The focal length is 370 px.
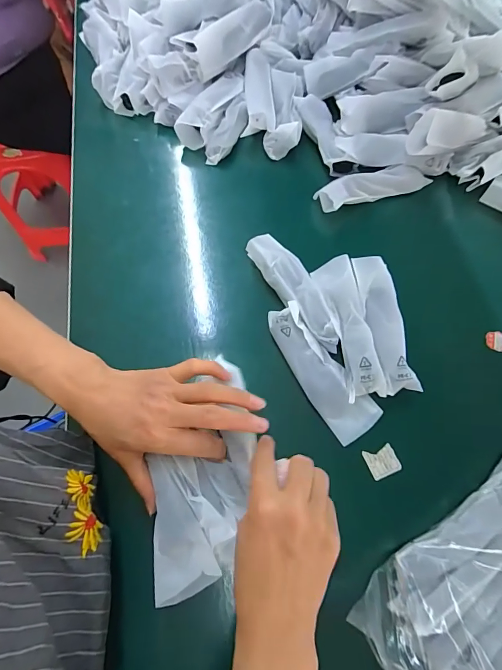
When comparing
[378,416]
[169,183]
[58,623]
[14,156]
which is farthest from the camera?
[14,156]

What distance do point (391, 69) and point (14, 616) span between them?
652 mm

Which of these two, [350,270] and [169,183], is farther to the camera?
[169,183]

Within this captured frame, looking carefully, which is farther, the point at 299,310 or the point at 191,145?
the point at 191,145

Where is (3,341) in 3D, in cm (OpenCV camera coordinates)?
(-20.3, 0.5, 29.8)

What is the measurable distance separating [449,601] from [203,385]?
0.245m

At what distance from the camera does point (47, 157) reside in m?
0.948

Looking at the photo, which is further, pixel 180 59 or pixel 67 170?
pixel 67 170

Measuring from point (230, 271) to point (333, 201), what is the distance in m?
0.150

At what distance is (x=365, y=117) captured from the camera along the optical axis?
0.466 m

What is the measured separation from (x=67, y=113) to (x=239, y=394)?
849 mm

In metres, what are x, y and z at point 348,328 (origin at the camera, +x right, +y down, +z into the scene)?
(0.100, -0.007, 0.375)

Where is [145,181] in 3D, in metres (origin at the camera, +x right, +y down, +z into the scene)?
(-0.143, -0.208, 0.488)

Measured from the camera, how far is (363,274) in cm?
40.2

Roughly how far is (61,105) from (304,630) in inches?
39.52

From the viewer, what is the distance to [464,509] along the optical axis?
32.1 centimetres

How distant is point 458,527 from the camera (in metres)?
0.309

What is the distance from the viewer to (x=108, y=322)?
41.5 cm

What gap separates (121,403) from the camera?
29.8 cm

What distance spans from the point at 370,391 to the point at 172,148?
0.424 m

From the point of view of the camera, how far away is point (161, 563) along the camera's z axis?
288 millimetres

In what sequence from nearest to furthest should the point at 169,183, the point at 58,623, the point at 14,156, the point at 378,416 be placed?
the point at 58,623, the point at 378,416, the point at 169,183, the point at 14,156

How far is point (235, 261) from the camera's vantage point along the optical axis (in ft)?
1.467
